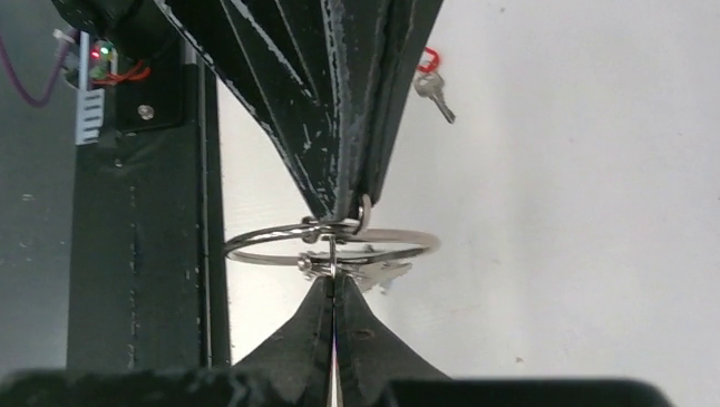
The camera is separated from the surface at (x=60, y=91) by 48 centimetres.
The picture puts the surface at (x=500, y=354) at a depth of 37 centimetres.
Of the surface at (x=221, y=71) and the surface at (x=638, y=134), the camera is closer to the surface at (x=221, y=71).
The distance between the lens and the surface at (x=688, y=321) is 36 centimetres.
